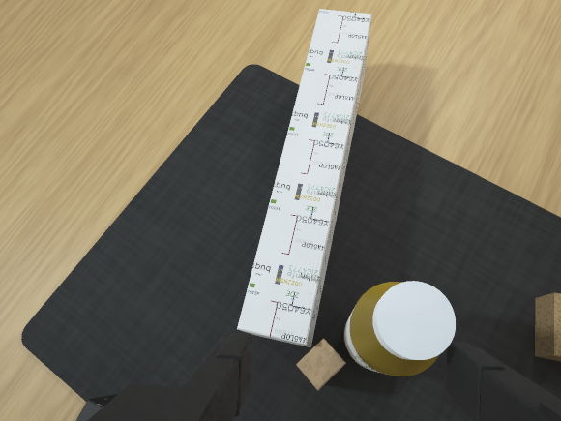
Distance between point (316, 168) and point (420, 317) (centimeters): 12.7 centimetres
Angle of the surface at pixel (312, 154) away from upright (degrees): 90°
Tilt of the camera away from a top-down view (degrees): 23°
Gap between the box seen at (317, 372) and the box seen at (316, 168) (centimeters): 0.3 centimetres
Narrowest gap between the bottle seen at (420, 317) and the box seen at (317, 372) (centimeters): 0.7 centimetres
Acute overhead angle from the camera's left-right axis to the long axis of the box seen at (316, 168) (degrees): 77°
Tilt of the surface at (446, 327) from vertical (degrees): 90°
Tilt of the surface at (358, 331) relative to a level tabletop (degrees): 70°
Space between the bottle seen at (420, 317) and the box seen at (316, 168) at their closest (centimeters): 2.1 centimetres
